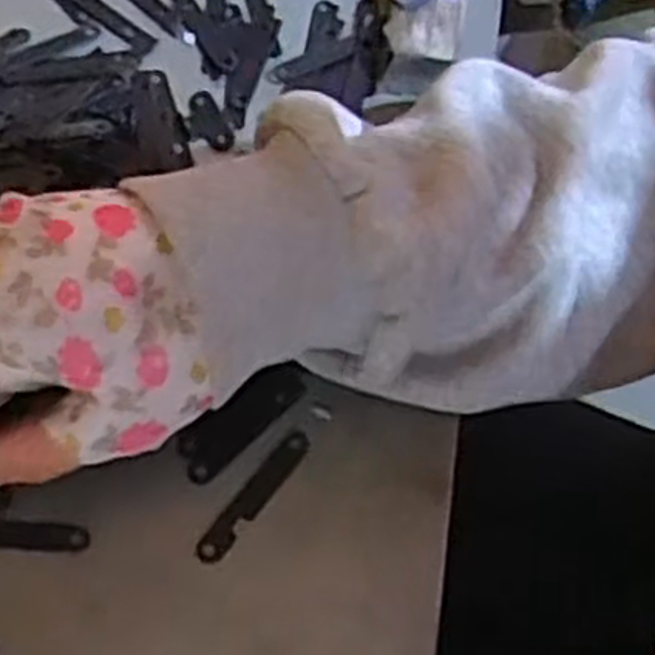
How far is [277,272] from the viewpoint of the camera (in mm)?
312

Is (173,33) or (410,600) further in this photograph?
(173,33)

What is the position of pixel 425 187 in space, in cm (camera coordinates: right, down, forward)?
(2.8, -4.1, 32.6)

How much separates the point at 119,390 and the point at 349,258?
75mm

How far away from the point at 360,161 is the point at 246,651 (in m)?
0.149

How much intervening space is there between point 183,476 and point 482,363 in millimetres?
104

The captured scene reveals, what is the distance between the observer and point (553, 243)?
33.6cm

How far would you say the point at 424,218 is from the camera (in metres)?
0.316

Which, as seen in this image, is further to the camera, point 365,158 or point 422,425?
point 422,425

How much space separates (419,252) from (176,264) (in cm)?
6.8

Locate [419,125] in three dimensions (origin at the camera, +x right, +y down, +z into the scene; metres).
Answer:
(0.028, -0.063, 0.346)

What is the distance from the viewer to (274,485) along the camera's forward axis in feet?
1.188

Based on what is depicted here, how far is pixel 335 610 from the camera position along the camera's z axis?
1.112 feet

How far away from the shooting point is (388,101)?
0.442 metres

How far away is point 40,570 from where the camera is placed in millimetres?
348

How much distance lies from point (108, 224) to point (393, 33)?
169 millimetres

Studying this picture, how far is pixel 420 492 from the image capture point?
0.364 metres

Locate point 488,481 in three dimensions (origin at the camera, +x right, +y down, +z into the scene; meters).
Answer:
(0.074, 0.070, 0.522)

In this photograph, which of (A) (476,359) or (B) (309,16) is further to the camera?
(B) (309,16)

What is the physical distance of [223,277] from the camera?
30.9 centimetres

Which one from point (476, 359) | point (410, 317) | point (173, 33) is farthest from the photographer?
point (173, 33)

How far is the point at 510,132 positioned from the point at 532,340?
0.223 feet

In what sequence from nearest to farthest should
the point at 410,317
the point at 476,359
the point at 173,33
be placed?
the point at 410,317, the point at 476,359, the point at 173,33
